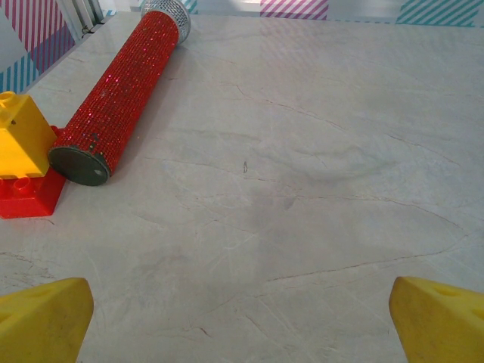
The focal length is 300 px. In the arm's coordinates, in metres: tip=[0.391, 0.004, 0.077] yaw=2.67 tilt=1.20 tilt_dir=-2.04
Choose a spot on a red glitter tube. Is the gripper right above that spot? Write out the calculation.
Red glitter tube: pixel (86, 153)
Where the gripper would land: (240, 345)
Offset right in the picture ≈ -0.091 m
Offset up in the picture ≈ 0.094 m
Picture right, in the arm's axes = (cos(yaw), sin(yaw)) = (cos(2.67), sin(2.67)) = (-0.891, 0.454)
Picture up, in the arm's axes = (-sin(yaw), cos(yaw)) = (-0.454, -0.891)
Move = offset right × picture right + offset up × picture up = -0.091 × (-0.891, 0.454) + 0.094 × (-0.454, -0.891) = (0.038, -0.125) m
Target = tip + move = (0.391, 0.004) + (0.038, -0.125) = (0.429, -0.121) m
Distance to move = √(0.038² + (-0.125)²) = 0.131 m
Lined up (within 0.02 m)? 0.131 ≥ 0.02, so no
